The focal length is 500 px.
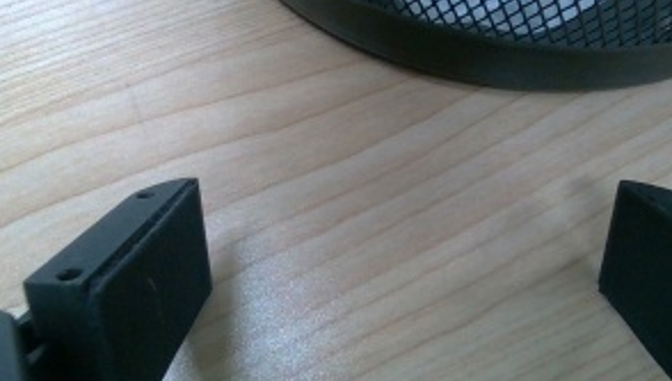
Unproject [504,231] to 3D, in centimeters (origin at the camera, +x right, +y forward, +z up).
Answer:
(4.0, 11.5, -1.0)

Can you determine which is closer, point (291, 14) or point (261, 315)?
point (261, 315)

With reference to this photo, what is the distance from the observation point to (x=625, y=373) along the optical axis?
0.098 m

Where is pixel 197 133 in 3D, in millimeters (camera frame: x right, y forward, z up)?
(-35, 131, 14)

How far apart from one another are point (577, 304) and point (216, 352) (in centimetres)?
8.0

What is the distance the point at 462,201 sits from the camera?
11.8 cm

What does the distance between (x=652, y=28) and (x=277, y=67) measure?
0.304 feet

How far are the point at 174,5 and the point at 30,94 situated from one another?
0.046 m

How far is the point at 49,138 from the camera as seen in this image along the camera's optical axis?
0.133 m

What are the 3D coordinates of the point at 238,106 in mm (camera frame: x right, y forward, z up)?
(-25, 135, 22)

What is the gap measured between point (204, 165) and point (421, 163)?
5.4 centimetres

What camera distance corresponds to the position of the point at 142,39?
0.146 metres

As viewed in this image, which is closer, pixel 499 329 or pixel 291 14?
pixel 499 329

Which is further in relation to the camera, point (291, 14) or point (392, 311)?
point (291, 14)

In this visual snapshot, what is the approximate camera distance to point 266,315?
0.110m

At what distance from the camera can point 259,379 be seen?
10.4 centimetres

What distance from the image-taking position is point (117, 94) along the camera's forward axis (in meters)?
0.138

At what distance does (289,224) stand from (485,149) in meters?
0.053

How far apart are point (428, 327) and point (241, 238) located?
1.87 inches

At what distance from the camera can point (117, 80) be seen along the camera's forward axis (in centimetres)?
14.0

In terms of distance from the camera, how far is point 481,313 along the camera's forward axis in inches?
4.19
